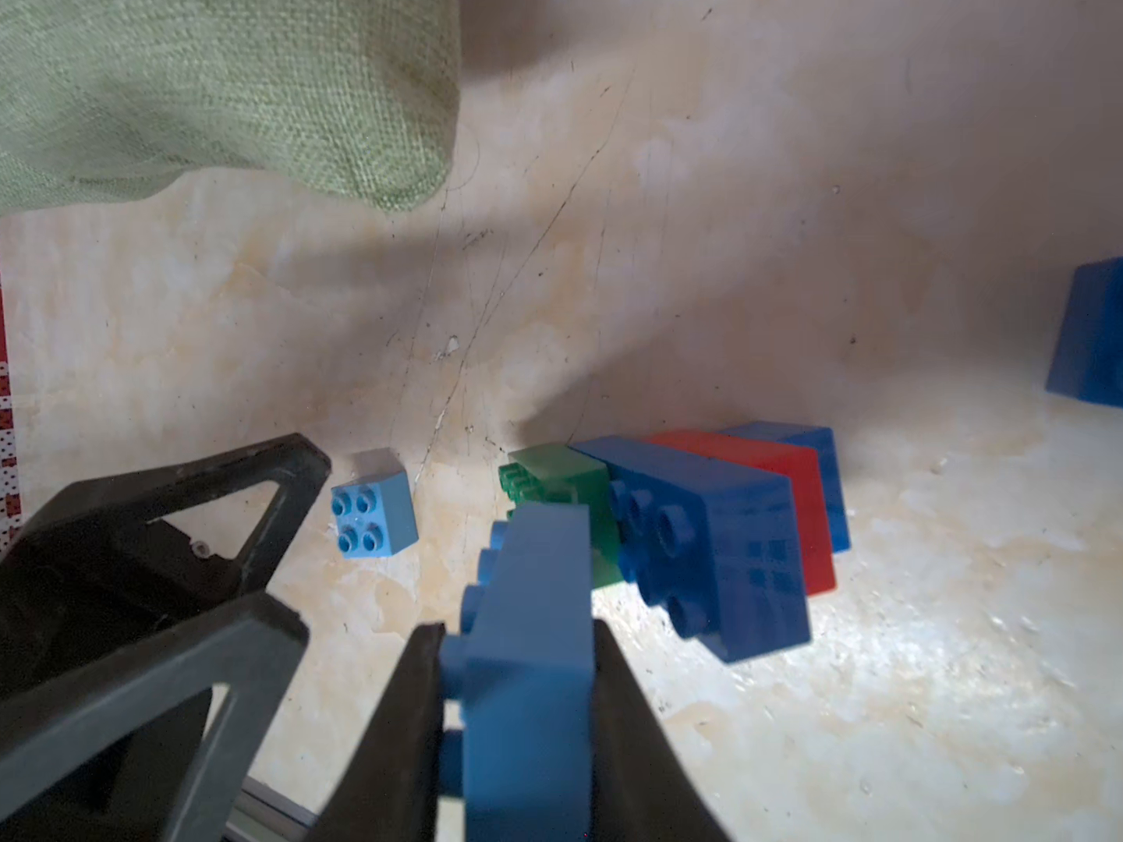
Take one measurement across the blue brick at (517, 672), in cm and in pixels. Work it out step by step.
True span: about 2.2 cm
Edge pixels: (442, 672), (593, 672)
Span in the image = 593 - 442 = 151 px
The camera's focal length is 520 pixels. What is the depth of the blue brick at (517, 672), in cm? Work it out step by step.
Depth = focal length * true span / span in the image = 520 * 2.2 / 151 = 7.6 cm
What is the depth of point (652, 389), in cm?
19.2
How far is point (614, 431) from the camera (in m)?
0.20
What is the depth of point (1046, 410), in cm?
14.1
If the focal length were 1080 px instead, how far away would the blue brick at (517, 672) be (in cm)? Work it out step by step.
Depth = focal length * true span / span in the image = 1080 * 2.2 / 151 = 15.7 cm
